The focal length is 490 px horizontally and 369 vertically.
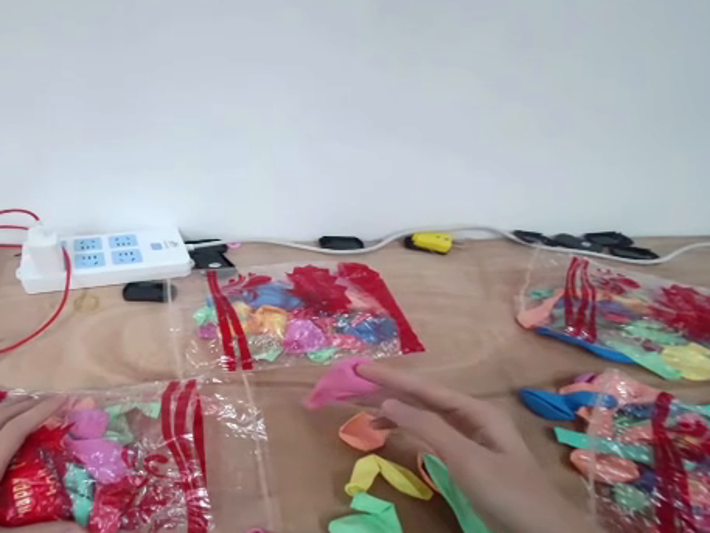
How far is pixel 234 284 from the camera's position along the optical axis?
1.675 feet

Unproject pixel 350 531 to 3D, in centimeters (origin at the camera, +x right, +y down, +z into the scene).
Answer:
(-0.6, 23.8, 34.9)

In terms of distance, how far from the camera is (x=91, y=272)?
1.618ft

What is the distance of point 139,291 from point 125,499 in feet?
0.93

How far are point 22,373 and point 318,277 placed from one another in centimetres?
31.8

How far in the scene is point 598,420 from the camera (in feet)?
1.57

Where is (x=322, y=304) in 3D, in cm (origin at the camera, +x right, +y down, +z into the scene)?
(-3.5, 5.2, 50.6)

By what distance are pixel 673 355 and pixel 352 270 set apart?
0.32m

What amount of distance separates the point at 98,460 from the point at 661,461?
1.374ft

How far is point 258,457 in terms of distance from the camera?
383mm

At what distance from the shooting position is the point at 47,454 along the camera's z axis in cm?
30.5

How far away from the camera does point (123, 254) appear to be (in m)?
0.52

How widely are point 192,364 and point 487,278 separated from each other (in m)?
0.39

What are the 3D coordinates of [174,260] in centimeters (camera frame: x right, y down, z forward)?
(-20.6, -0.8, 53.5)

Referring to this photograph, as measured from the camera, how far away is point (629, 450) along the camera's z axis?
441 millimetres

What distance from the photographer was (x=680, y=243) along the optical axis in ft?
2.72

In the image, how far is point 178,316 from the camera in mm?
478

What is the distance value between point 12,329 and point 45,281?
7.5cm
